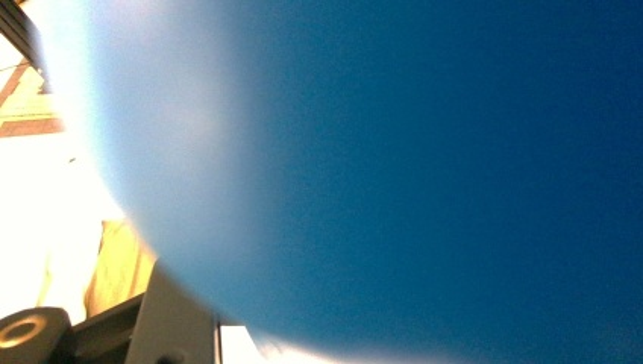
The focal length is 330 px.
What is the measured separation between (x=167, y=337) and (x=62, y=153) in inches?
56.52

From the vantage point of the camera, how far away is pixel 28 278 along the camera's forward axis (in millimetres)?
294

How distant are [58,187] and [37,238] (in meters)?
0.945

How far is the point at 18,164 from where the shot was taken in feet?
3.746

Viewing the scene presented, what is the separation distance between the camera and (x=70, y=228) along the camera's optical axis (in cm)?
35.5

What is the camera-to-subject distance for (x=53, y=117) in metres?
1.274

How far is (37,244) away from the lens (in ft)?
1.061

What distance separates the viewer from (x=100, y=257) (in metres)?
0.341

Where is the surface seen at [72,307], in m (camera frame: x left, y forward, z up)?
(0.234, 0.307, -0.118)

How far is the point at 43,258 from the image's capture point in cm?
31.5

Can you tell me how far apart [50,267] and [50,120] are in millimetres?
1282

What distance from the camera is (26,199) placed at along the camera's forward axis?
3.466ft

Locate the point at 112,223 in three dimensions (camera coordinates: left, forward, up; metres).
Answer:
(0.248, 0.391, -0.050)

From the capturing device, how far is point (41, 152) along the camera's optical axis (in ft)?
3.860

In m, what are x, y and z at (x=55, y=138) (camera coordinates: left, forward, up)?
(0.989, 1.217, 0.159)
